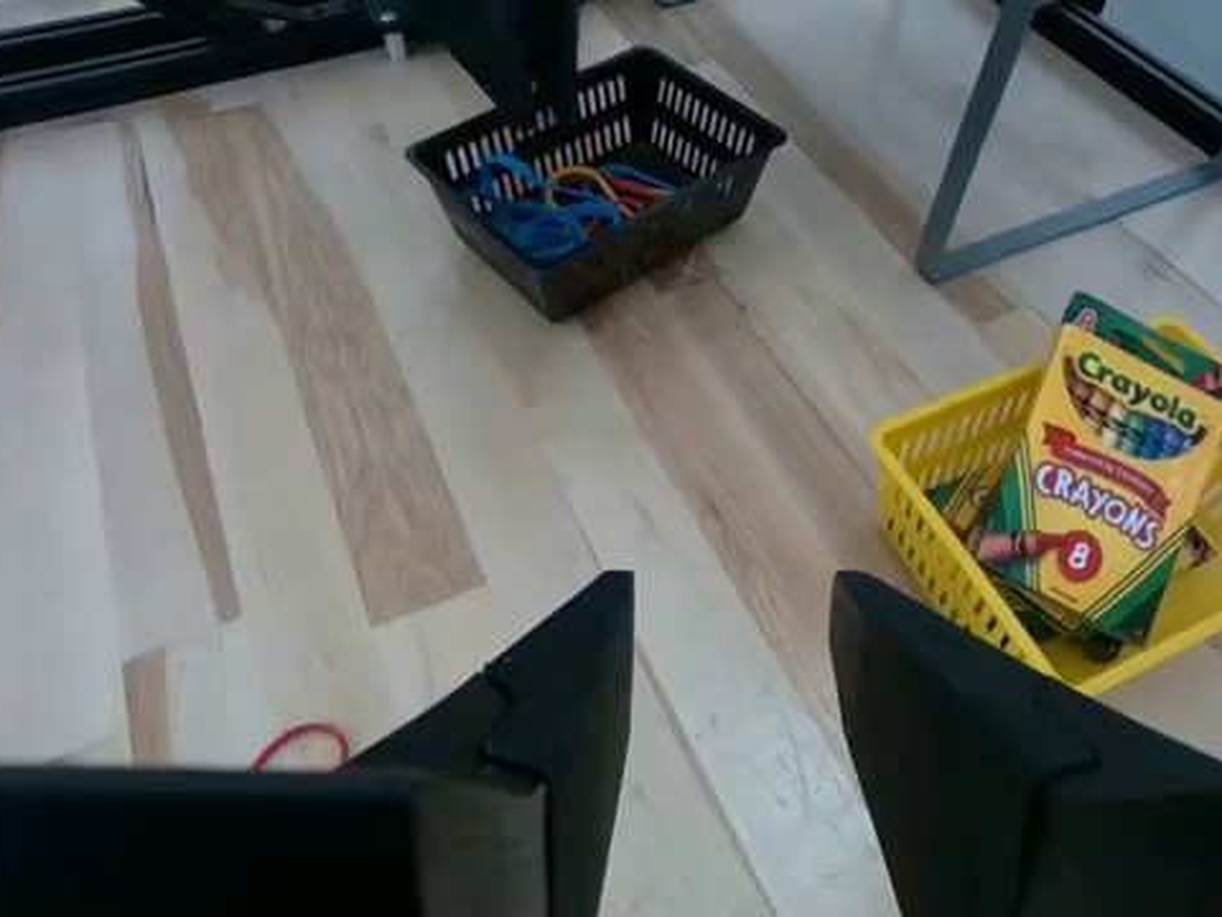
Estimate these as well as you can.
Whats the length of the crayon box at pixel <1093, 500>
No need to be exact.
Estimated 10 centimetres.

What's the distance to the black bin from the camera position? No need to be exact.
It's 46 centimetres away.

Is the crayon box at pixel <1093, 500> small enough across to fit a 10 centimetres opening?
yes

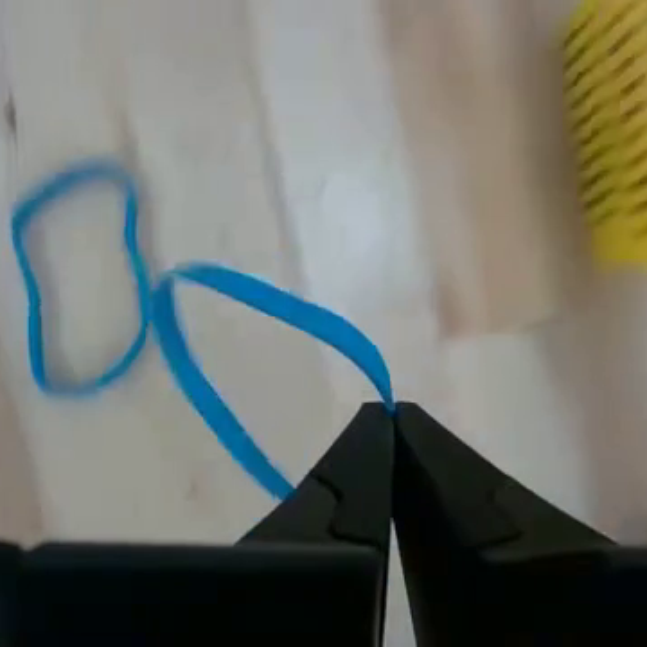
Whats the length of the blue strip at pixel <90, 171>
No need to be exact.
Estimated 7 centimetres.

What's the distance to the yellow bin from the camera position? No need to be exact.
It's 17 centimetres away.

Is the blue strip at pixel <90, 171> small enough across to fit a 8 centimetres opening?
yes

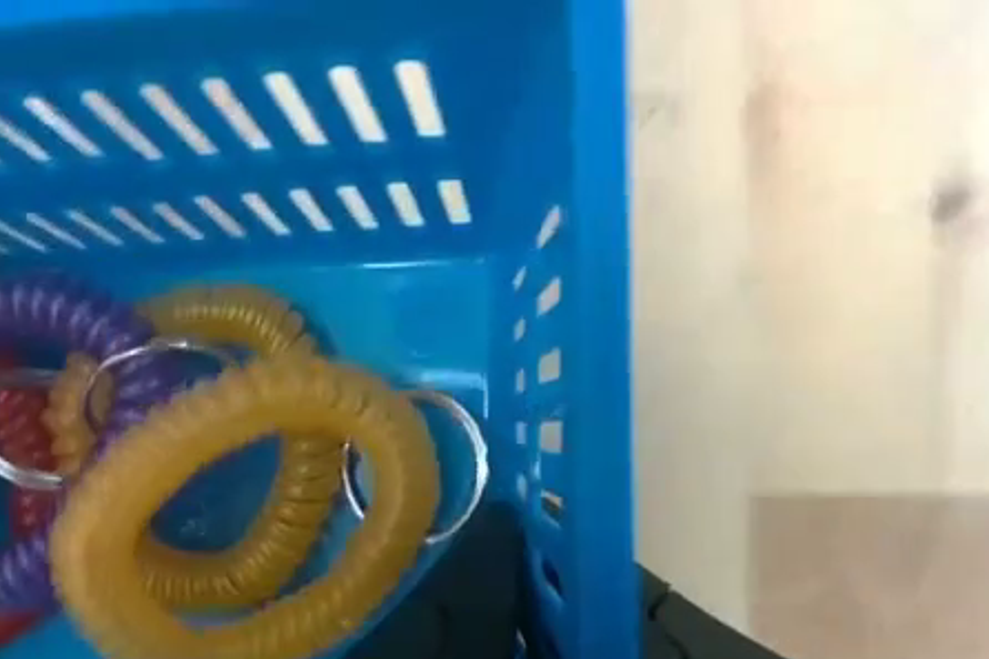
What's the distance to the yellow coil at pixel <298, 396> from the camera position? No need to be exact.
It's 11 centimetres away.

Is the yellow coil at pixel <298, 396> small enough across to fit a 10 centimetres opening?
yes

